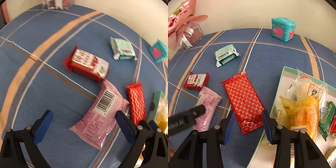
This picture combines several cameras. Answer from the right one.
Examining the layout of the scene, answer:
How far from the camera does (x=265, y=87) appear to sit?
6.70 inches

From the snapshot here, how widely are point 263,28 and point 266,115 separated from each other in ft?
1.376

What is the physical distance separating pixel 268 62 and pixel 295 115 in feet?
0.508

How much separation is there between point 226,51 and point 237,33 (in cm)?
17.9

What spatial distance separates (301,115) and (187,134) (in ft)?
0.816

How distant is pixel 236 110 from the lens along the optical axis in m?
0.142

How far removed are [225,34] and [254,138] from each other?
42.5cm

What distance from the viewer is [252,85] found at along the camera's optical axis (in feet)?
0.574

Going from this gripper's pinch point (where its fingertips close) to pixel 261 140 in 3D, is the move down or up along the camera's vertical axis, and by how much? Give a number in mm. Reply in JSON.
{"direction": "down", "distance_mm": 51}

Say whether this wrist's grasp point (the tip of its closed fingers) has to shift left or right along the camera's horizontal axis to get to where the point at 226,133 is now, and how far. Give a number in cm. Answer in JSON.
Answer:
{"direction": "left", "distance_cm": 2.0}

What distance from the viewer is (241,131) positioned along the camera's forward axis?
0.130m

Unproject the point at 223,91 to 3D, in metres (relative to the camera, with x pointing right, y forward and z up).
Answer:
(-0.065, 0.175, -0.016)

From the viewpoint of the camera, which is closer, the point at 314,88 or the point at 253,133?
the point at 314,88

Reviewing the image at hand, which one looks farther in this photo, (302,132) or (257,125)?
(257,125)

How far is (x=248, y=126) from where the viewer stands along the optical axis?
0.421ft

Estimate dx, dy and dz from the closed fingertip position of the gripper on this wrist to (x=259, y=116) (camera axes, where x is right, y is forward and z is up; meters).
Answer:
(0.019, 0.012, -0.011)

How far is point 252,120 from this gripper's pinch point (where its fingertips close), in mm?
21

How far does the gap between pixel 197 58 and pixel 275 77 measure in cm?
29.7

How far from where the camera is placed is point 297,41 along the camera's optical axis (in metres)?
0.258

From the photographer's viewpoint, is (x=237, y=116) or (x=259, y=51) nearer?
(x=237, y=116)

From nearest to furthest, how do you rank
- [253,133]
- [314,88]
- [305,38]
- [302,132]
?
[302,132] → [314,88] → [253,133] → [305,38]

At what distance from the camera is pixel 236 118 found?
136 mm

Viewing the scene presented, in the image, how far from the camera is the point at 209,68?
0.215 meters

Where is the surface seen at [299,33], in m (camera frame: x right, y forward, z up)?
(0.253, 0.300, 0.272)

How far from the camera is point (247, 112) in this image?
0.140m

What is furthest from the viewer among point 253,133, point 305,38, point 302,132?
point 305,38

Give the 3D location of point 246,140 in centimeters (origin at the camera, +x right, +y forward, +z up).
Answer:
(-0.9, 12.0, -10.4)
